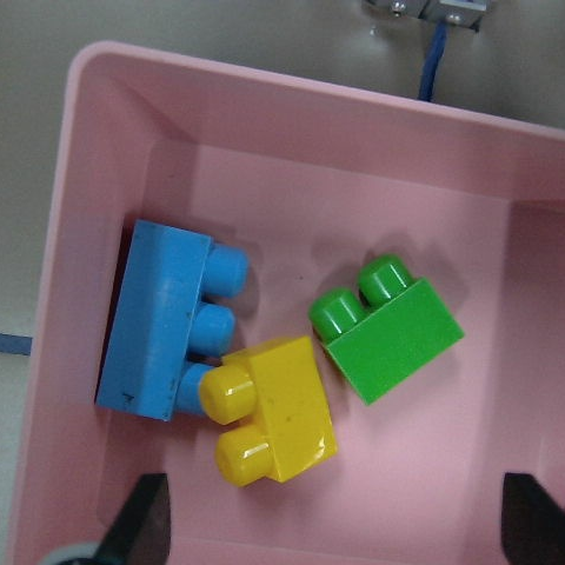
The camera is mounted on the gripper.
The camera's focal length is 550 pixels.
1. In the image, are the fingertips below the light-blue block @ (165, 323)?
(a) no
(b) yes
b
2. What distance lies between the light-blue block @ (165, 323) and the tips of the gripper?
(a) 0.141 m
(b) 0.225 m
a
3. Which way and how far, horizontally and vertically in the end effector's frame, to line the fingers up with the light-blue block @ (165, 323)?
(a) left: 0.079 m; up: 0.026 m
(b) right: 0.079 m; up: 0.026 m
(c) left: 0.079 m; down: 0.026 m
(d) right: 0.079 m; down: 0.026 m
a
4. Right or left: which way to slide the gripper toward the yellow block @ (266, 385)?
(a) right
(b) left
b
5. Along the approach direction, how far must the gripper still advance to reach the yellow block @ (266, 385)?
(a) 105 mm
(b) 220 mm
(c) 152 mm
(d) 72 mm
a
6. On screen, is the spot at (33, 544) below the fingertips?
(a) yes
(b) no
a
